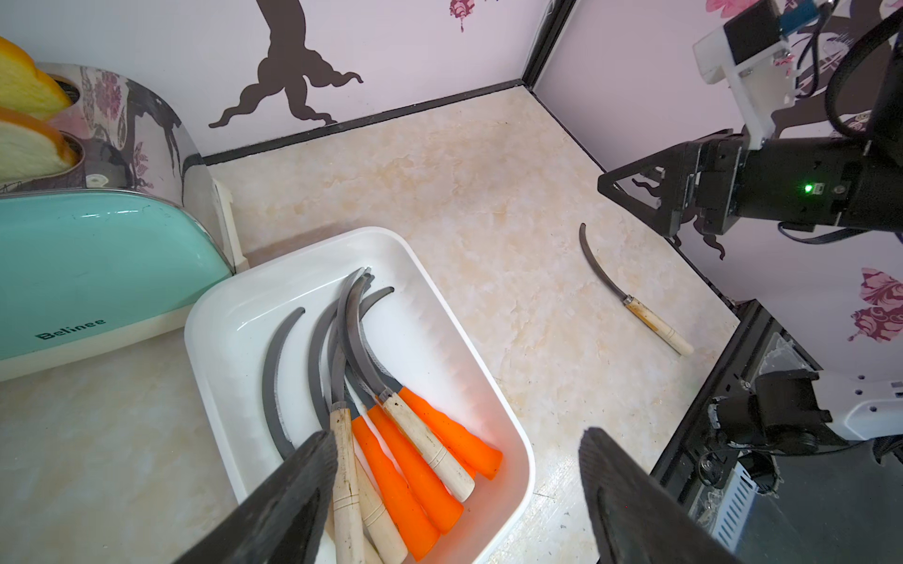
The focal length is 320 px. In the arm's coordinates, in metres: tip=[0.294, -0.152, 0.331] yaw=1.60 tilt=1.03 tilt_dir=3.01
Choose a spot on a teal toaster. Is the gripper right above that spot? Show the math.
Teal toaster: pixel (97, 264)
Spot straight below the gripper: (385, 464)
Error right in the picture ≈ -0.247 m
Error up in the picture ≈ 0.127 m
Picture right, in the arm's axes = (cos(yaw), sin(yaw)) = (cos(1.60), sin(1.60)) = (-0.029, 1.000)
Picture up, in the arm's axes = (-sin(yaw), cos(yaw)) = (-1.000, -0.029)
Move = error right * picture right + error up * picture up = -0.247 * (-0.029, 1.000) + 0.127 * (-1.000, -0.029) = (-0.120, -0.251) m
New position = tip + move = (0.294, -0.152) + (-0.120, -0.251) = (0.174, -0.403) m
Distance to move = sqrt((-0.120)^2 + (-0.251)^2) = 0.278 m
Lined up (within 0.02 m)? 0.278 >= 0.02, so no
